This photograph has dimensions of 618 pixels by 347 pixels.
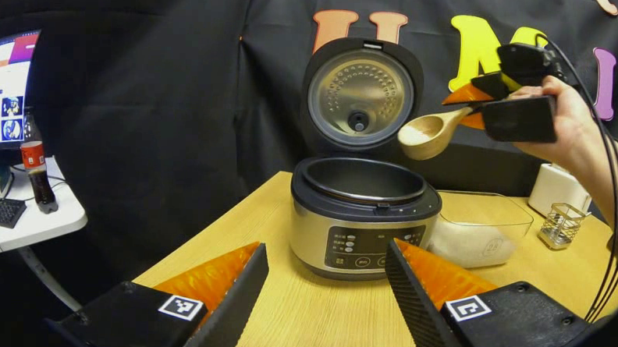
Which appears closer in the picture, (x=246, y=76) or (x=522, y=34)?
(x=522, y=34)

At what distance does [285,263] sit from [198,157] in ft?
1.96

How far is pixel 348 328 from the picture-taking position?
217 mm

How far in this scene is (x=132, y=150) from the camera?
0.63 m

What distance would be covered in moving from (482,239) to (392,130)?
10.06 inches

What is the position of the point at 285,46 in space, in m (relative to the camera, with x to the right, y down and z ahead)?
(-0.087, -0.460, 0.699)

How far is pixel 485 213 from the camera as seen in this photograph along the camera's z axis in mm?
506

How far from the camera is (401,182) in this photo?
0.35 metres

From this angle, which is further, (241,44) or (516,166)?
(241,44)

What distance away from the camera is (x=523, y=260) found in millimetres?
296

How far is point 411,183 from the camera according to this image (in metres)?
0.34

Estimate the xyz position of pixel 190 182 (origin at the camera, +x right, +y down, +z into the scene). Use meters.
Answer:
(-0.412, 0.048, 0.790)

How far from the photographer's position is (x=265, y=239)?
39.8 centimetres

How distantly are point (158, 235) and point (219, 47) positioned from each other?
0.78 meters

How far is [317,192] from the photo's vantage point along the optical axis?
292 millimetres

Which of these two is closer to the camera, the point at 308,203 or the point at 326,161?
the point at 308,203

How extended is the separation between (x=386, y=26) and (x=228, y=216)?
2.347 ft
